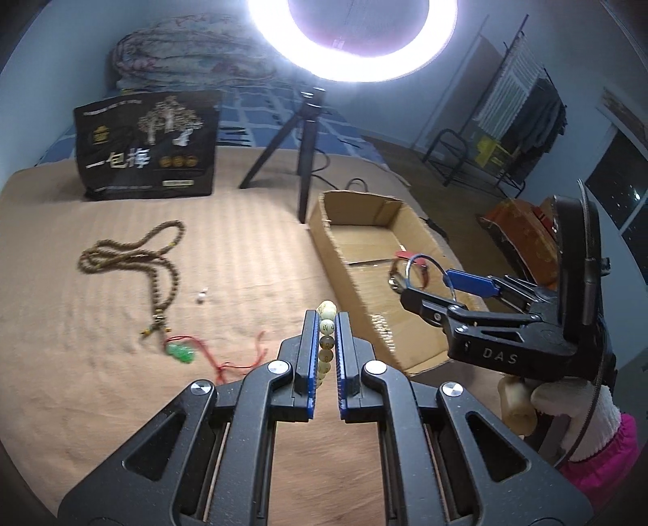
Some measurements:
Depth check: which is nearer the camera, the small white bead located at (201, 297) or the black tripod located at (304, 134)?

The small white bead

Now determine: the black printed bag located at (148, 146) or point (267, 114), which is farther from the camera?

Point (267, 114)

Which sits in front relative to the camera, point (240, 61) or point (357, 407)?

Point (357, 407)

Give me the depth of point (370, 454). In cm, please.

19.2 cm

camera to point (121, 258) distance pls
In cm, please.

22.6 cm

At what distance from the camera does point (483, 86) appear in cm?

152.4 cm

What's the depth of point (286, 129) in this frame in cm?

33.1 cm

